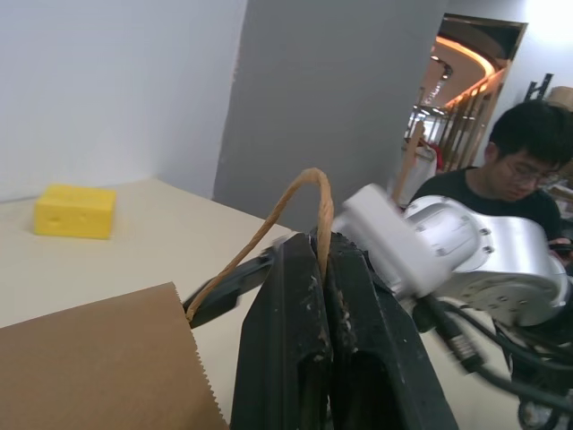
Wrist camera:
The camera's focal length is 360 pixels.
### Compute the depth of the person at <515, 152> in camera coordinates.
~88.1 cm

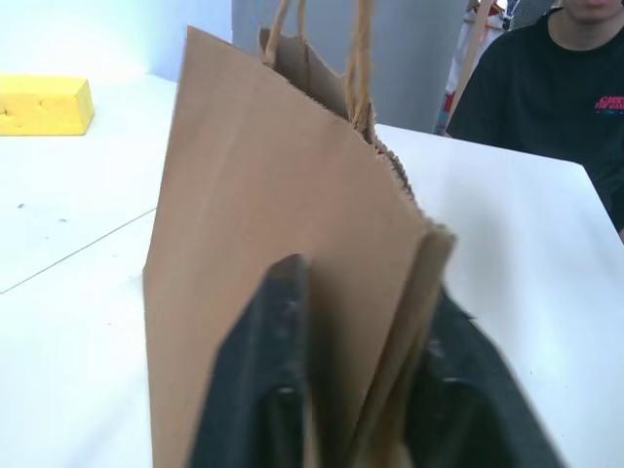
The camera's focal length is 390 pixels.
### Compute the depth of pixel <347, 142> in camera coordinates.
~8.5 cm

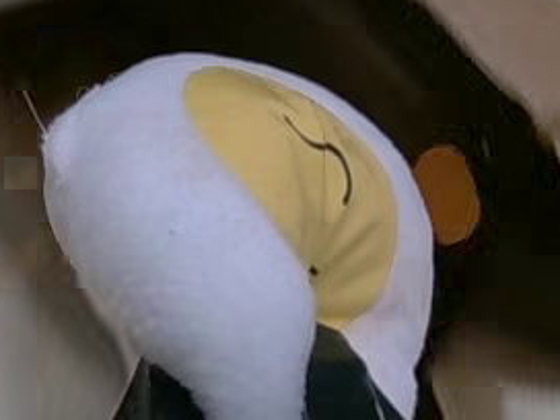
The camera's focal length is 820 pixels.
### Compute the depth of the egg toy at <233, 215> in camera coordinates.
~7.5 cm

